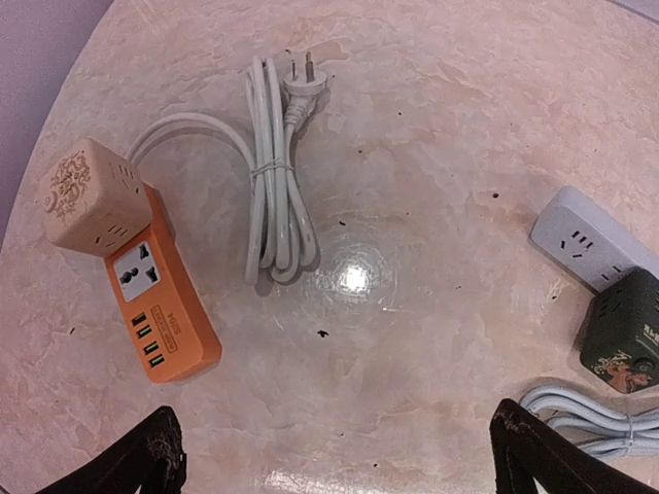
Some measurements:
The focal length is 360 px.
the grey power strip left/right of gripper	right
the adapter at pixel (x=172, y=334) forward distance from tips along the gripper's axis	10.9 centimeters
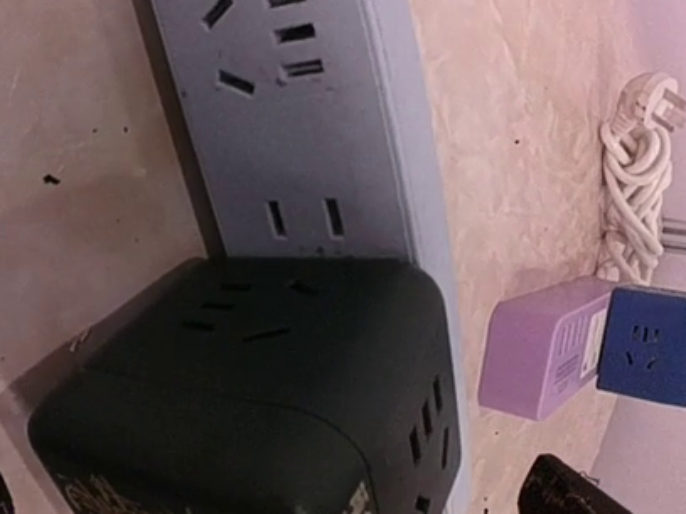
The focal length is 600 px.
the blue cube left/right of gripper	right
the blue cube forward distance from tips along the gripper's axis	14.5 centimeters
